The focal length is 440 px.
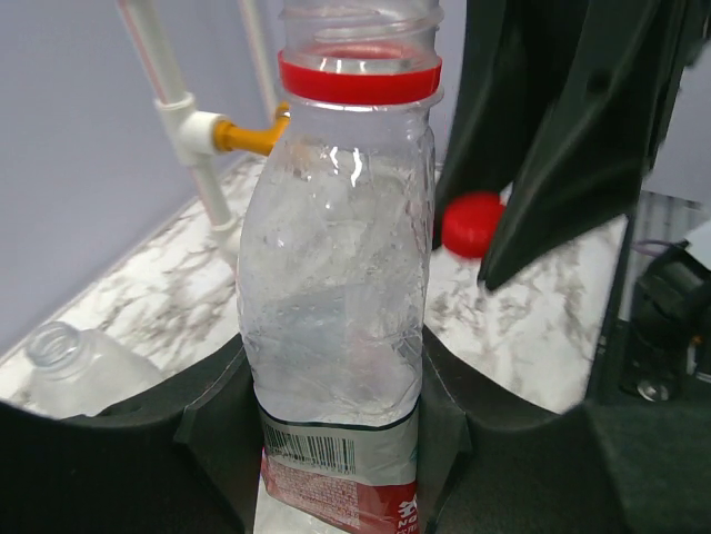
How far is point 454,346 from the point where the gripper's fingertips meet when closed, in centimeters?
45.6

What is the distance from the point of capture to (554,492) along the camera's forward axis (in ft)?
0.137

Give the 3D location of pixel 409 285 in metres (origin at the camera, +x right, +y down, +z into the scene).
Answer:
(0.011, 0.003, 0.097)

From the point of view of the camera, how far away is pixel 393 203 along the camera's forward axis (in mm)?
89

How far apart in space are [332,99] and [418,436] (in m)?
0.079

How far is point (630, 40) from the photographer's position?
13.9 centimetres

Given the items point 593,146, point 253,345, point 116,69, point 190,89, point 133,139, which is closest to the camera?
point 253,345

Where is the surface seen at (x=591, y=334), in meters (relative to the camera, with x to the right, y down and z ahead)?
(0.311, 0.083, 0.579)

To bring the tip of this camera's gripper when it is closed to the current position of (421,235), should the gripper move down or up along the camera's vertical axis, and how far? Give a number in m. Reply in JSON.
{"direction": "up", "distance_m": 0.027}

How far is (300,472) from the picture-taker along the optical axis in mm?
107

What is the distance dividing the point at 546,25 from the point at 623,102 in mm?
46

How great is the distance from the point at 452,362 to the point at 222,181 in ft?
2.733

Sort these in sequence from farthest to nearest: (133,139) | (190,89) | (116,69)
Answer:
(190,89) → (133,139) → (116,69)

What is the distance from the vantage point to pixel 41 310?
646 millimetres

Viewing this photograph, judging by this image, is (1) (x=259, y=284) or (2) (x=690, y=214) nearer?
(1) (x=259, y=284)

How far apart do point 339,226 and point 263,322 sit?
2.8 cm

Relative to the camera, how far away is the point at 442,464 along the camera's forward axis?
78mm

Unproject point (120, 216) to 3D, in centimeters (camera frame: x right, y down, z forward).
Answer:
(-39.3, -9.2, 71.2)

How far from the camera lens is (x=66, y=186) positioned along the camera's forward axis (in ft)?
2.029

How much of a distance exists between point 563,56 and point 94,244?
720 millimetres

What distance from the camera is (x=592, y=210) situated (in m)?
0.185

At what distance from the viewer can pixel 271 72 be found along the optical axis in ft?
2.573

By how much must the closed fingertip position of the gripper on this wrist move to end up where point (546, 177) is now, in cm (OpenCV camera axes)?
(7.6, -5.4, 1.2)

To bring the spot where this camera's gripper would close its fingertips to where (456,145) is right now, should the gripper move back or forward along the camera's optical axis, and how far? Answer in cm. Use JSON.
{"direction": "forward", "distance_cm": 3.9}

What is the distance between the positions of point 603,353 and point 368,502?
549 mm

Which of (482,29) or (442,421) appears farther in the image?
(482,29)

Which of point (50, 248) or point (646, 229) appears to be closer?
point (50, 248)
